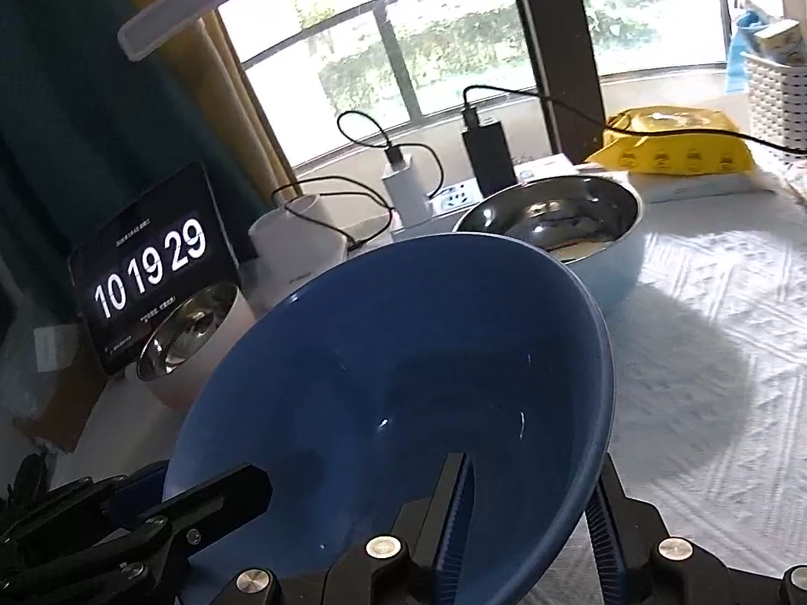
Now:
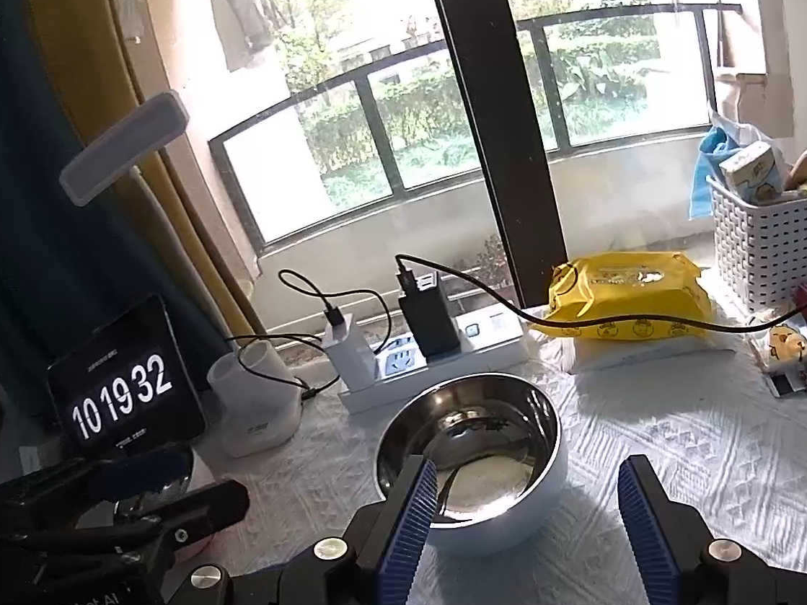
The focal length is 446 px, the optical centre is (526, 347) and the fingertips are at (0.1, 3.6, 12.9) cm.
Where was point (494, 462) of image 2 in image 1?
[575, 248]
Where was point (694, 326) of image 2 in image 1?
[740, 161]
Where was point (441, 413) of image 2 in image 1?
[516, 212]
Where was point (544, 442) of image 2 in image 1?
[620, 227]
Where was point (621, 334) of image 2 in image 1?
[673, 167]
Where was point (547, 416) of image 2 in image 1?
[625, 203]
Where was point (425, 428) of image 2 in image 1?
[500, 225]
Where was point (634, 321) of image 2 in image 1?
[686, 153]
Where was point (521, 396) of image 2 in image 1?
[596, 191]
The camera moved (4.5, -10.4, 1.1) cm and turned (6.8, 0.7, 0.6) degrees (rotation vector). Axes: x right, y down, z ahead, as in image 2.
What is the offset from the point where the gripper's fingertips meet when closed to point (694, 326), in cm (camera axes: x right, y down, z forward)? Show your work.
Same point in image 1: (740, 161)
Lens distortion: too large to triangulate
Depth by eye ≈ 33.3 cm
Right of the camera ≈ 13.2 cm
Down from the camera ≈ -1.7 cm
From the fingertips = (right, down, depth) − fingertips = (13.2, -1.7, 33.3) − (0.1, 3.6, 12.9) = (13.1, -5.3, 20.4) cm
Would the fingertips close on that exact spot? no
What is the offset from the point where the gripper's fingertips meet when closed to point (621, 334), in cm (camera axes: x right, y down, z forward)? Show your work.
Same point in image 1: (673, 167)
Lens distortion: too large to triangulate
Depth by eye ≈ 35.3 cm
Right of the camera ≈ 7.7 cm
Down from the camera ≈ -1.0 cm
From the fingertips = (right, down, depth) − fingertips = (7.7, -1.0, 35.3) − (0.1, 3.6, 12.9) = (7.6, -4.6, 22.4) cm
Would the fingertips close on that exact spot? no
